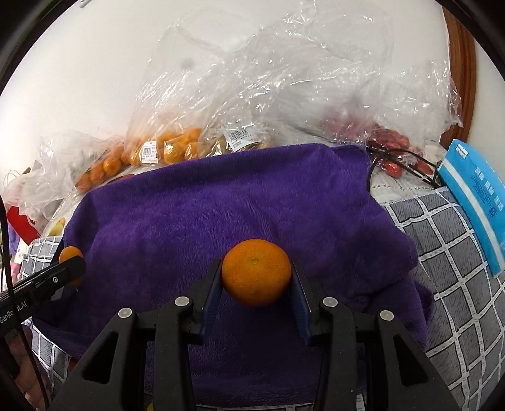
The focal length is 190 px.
1. If the image were mistakenly rotated 180 degrees, which side of centre would the purple towel at [150, 233] land on, right or left?
right
2. If this photo were mirrored side-to-side, on which side of centre would the purple towel at [150, 233] be: left or right?
right
